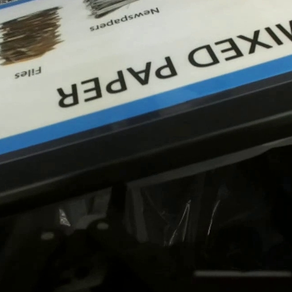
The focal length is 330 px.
- pixel (44, 21) range from camera: 239 mm
- pixel (70, 5) range from camera: 247 mm
- pixel (58, 197) range from camera: 160 mm
